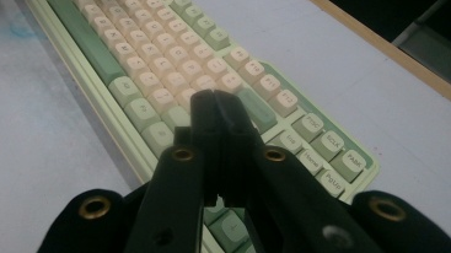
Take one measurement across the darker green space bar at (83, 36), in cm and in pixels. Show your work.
Physical size: about 1.6 cm
Edges: (76, 42), (92, 31)
Size in pixels = sqrt((92 - 76)^2 + (42 - 31)^2) = 19 px
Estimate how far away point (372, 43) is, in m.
0.42
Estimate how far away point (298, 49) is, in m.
0.33
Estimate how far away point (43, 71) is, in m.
0.22
